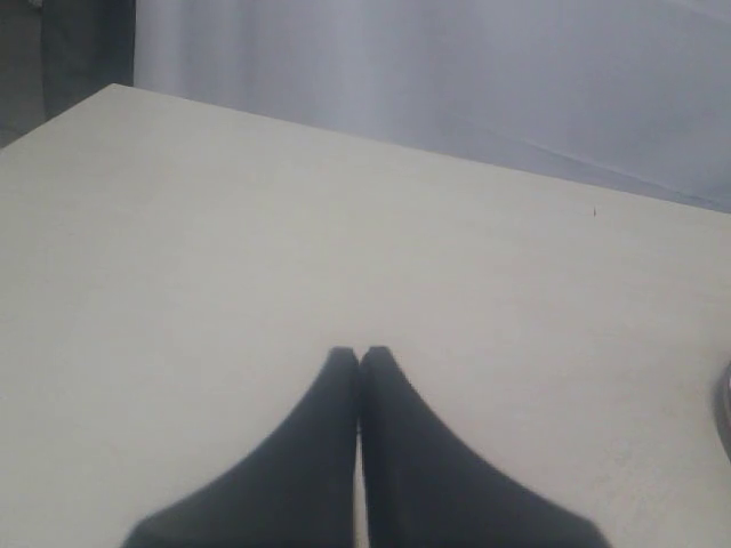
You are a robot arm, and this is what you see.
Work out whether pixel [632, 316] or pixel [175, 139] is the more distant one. pixel [175, 139]
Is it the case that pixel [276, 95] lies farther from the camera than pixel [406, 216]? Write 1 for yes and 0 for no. 1
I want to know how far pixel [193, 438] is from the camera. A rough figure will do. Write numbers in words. twelve inches
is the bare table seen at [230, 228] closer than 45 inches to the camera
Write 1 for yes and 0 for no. 1
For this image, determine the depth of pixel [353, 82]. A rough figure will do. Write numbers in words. thirty-six inches
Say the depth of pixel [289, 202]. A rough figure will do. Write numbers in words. twenty inches
